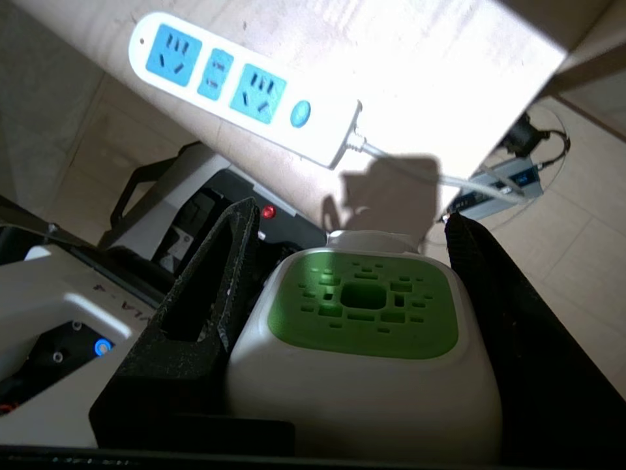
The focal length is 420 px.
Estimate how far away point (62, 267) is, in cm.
38.1
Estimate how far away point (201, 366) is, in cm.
7.4
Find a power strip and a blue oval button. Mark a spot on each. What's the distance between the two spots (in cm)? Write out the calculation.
Power strip: at (214, 74), depth ≈ 30.5 cm
Blue oval button: at (302, 109), depth ≈ 30.8 cm
Offset across the image ≈ 6.8 cm
Depth offset = 30.8 - 30.5 = 0.3 cm
Straight-line distance = √(offset across the image² + depth offset²) = √(6.8² + 0.3²) = 6.8 cm
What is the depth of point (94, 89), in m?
1.19
